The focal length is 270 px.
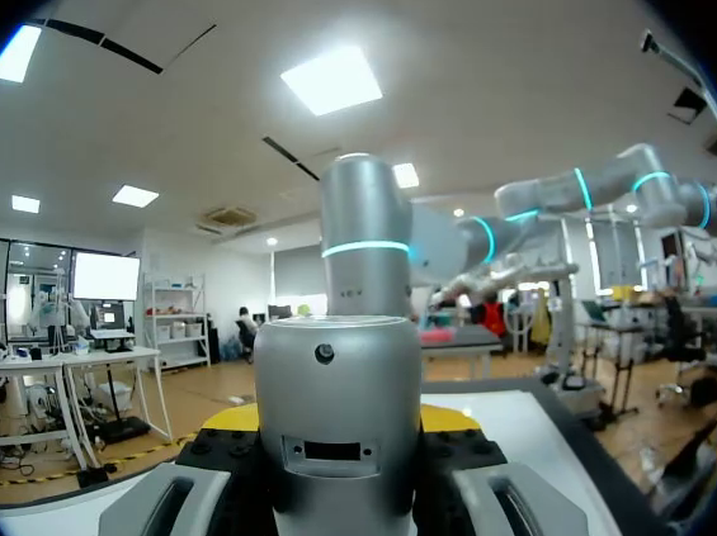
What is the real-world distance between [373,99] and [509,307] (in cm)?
413.1

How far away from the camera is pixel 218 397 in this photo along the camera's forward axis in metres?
2.540

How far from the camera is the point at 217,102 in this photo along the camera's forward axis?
164.1cm

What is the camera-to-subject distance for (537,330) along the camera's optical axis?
11.325 feet

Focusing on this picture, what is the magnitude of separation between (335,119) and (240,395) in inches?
122.90

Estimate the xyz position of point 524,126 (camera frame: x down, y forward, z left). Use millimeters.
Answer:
(-1475, 2066, -1686)

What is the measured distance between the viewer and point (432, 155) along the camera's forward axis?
2.830 meters

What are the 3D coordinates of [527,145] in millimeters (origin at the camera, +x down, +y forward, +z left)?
(-1433, 2382, -1913)

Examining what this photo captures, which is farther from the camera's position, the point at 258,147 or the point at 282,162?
the point at 282,162

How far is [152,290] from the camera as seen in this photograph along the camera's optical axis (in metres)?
3.371

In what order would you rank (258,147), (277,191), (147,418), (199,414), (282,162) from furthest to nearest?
(277,191) > (282,162) > (258,147) > (199,414) > (147,418)

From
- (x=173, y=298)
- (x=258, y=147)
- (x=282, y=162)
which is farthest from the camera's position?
(x=173, y=298)

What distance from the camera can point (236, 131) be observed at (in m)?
2.080

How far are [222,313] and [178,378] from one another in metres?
2.031

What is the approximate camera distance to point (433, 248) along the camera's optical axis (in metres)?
0.343

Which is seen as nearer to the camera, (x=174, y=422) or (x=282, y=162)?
(x=174, y=422)

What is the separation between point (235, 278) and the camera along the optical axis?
5.443m

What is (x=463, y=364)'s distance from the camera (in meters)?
3.349

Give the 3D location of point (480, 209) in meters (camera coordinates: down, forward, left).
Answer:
(-1.031, 4.229, -2.091)

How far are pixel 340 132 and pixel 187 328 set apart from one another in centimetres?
405.9

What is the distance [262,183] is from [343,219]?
130.05 inches

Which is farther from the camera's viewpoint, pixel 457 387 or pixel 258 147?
pixel 258 147

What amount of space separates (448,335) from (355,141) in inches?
80.31
